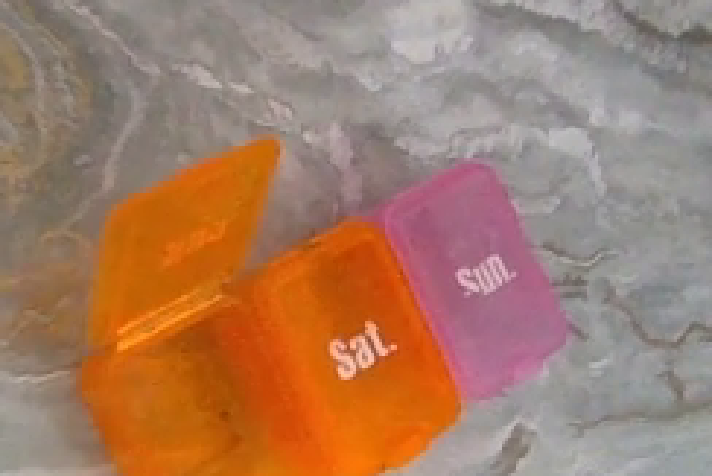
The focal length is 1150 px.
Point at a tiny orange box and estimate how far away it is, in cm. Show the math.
Pixel: (240, 395)
Edges: (100, 425), (400, 275)
Apparent size = √((400 - 100)² + (425 - 275)²) = 335 px
True size ≈ 5.7 cm
Depth = focal length × true size / apparent size = 1150 × 5.7 / 335 = 19.6 cm
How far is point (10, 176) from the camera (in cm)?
20.0
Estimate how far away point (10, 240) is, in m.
0.197
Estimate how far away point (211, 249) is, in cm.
17.7
